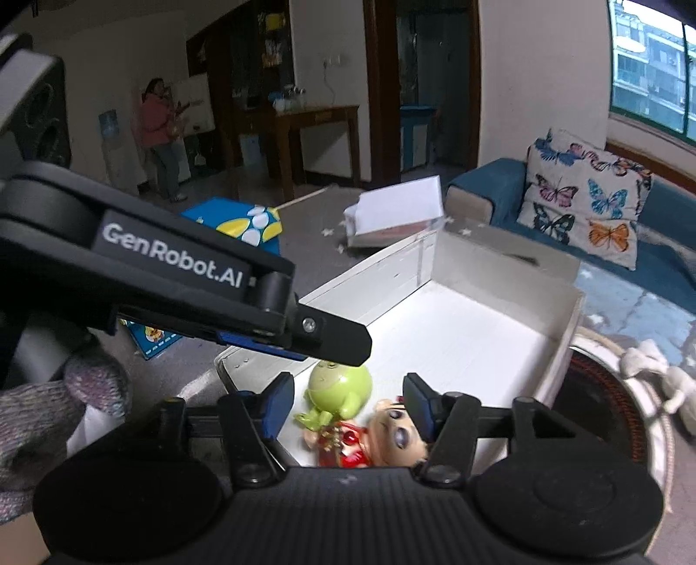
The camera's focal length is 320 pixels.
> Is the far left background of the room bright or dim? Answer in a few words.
It is dim
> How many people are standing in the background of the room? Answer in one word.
One
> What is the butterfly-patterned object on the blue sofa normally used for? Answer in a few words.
Cushioning or resting against
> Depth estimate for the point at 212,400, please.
276 millimetres
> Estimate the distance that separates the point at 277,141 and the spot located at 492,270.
1895 millimetres
